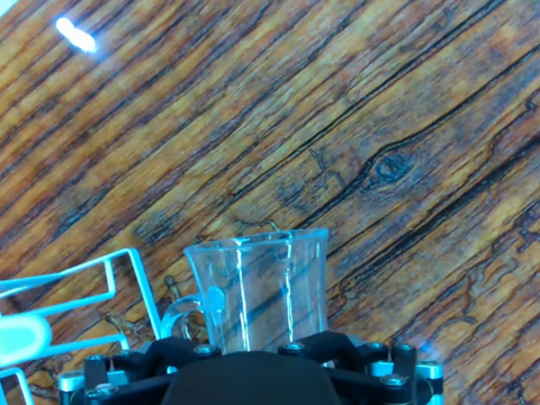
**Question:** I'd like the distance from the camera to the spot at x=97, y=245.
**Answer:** Roughly 37.1 centimeters

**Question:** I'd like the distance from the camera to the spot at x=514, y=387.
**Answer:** Roughly 34.3 centimeters

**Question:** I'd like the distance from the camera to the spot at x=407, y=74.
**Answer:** Roughly 36.5 centimeters

